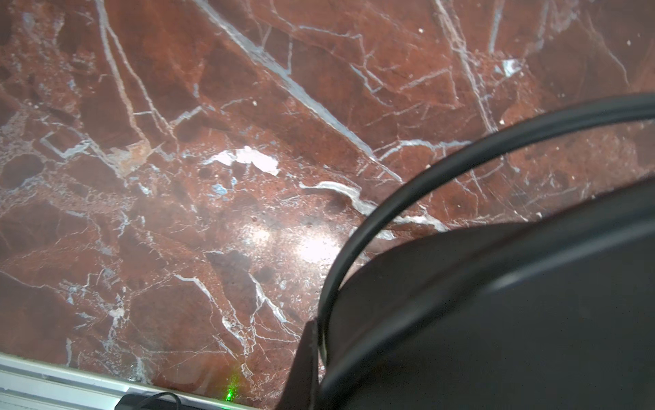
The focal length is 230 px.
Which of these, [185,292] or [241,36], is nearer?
[241,36]

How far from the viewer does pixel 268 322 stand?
8.28 inches

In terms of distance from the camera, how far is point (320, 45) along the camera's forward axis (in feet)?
0.49

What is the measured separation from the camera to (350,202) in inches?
7.09

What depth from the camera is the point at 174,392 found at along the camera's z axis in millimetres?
233

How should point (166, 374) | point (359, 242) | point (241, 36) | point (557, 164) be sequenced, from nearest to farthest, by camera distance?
point (359, 242) < point (241, 36) < point (557, 164) < point (166, 374)

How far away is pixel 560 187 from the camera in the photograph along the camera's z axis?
18.0cm

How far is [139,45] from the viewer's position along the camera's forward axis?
14.9 cm

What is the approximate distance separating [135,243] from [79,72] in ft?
0.38

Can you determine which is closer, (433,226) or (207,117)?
(207,117)

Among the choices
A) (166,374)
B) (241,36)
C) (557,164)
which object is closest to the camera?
(241,36)

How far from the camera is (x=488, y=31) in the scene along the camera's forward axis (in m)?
0.15

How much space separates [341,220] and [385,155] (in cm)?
5.8

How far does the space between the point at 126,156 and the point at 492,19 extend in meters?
0.27

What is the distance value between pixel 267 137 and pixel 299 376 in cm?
13.9

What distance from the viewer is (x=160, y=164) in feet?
0.56

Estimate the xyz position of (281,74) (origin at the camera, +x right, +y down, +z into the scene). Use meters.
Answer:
(-0.030, -0.082, 0.154)

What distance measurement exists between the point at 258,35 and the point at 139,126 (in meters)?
0.10

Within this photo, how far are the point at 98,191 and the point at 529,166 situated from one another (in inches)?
12.95

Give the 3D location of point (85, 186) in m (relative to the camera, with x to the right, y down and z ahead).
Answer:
(-0.183, -0.012, 0.174)

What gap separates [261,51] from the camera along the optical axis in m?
0.15

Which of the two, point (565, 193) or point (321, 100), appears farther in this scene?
point (565, 193)

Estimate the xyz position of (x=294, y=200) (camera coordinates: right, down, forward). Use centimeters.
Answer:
(-2.5, -0.3, 17.9)
